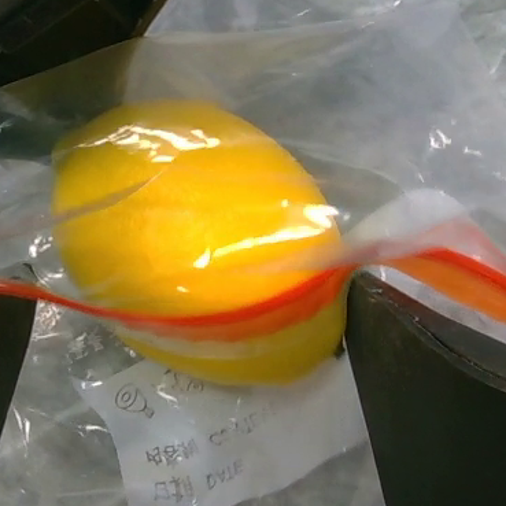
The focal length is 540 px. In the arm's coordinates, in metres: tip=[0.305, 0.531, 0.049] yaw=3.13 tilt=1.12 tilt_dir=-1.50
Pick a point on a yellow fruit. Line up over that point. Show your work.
Yellow fruit: at (167, 202)
Where the gripper would land: (185, 279)
Gap right in the picture ≈ 0.000 m
Gap up in the picture ≈ 0.015 m
Picture right, in the arm's axes = (cos(yaw), sin(yaw)) = (cos(3.13), sin(3.13)) = (-1.000, 0.012)
Picture up, in the arm's axes = (-sin(yaw), cos(yaw)) = (-0.012, -1.000)
Move = gap right * picture right + gap up * picture up = 0.000 * (-1.000, 0.012) + 0.015 * (-0.012, -1.000) = (0.000, -0.015) m
Goal = tip + move = (0.305, 0.531) + (0.000, -0.015) = (0.305, 0.516) m
Distance to move = sqrt(0.000^2 + (-0.015)^2) = 0.015 m
Lined up already (within 0.02 m)? 0.015 < 0.02, so yes
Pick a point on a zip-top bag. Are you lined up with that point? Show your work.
Zip-top bag: at (440, 92)
Where the gripper would land: (185, 279)
Gap right in the picture ≈ 0.080 m
Gap up in the picture ≈ 0.065 m
Picture right, in the arm's axes = (cos(yaw), sin(yaw)) = (cos(3.13), sin(3.13)) = (-1.000, 0.012)
Picture up, in the arm's axes = (-sin(yaw), cos(yaw)) = (-0.012, -1.000)
Move = gap right * picture right + gap up * picture up = 0.080 * (-1.000, 0.012) + 0.065 * (-0.012, -1.000) = (-0.081, -0.064) m
Goal = tip + move = (0.305, 0.531) + (-0.081, -0.064) = (0.224, 0.467) m
Distance to move = sqrt((-0.081)^2 + (-0.064)^2) = 0.103 m
Lined up (within 0.02 m)? 0.103 >= 0.02, so no
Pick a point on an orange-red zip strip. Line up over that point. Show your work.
Orange-red zip strip: at (482, 277)
Where the gripper would land: (185, 279)
Gap right in the picture ≈ 0.081 m
Gap up in the picture ≈ 0.000 m
Picture right, in the arm's axes = (cos(yaw), sin(yaw)) = (cos(3.13), sin(3.13)) = (-1.000, 0.012)
Picture up, in the arm's axes = (-sin(yaw), cos(yaw)) = (-0.012, -1.000)
Move = gap right * picture right + gap up * picture up = 0.081 * (-1.000, 0.012) + 0.000 * (-0.012, -1.000) = (-0.081, 0.001) m
Goal = tip + move = (0.305, 0.531) + (-0.081, 0.001) = (0.224, 0.532) m
Distance to move = sqrt((-0.081)^2 + 0.001^2) = 0.081 m
Lined up already (within 0.02 m)? 0.081 >= 0.02, so no
